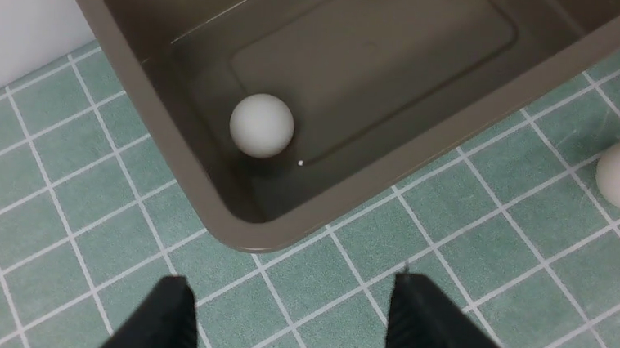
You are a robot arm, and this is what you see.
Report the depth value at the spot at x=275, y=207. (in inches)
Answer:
18.0
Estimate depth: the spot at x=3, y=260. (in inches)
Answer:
18.0
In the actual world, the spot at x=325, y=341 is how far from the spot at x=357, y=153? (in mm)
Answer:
120
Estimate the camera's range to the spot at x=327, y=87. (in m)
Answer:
0.491
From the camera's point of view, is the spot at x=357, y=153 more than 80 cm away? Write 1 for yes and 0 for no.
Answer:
0
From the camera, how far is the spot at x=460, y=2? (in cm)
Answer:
51.2
